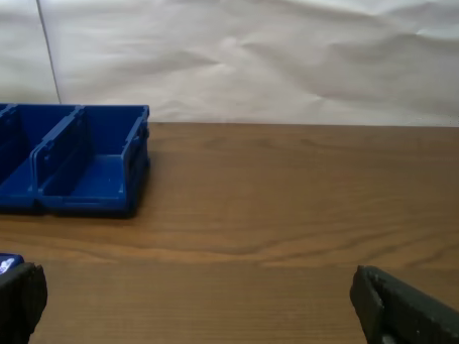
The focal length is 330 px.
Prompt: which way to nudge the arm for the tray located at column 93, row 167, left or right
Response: left

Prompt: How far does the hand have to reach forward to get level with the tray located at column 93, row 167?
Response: 33.8 cm

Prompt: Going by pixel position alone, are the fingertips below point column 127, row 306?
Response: no

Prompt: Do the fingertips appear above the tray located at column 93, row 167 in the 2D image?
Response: no

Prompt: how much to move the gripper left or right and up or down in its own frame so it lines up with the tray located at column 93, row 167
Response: 16.2 cm left / 15.3 cm down

